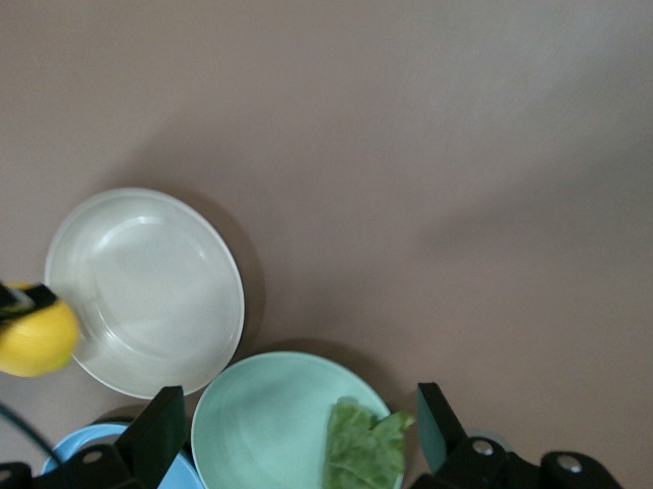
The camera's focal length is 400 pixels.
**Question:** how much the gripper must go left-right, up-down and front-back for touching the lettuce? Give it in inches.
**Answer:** Looks like 1.6 inches right, 5.3 inches down and 6.5 inches forward.

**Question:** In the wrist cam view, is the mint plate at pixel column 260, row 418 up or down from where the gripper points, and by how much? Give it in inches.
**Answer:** 5.2 inches down relative to the gripper axis.

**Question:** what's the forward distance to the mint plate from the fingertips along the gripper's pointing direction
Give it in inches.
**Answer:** The mint plate is 8.0 inches ahead.

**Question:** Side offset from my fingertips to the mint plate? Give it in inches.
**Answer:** Estimate: 2.1 inches left.

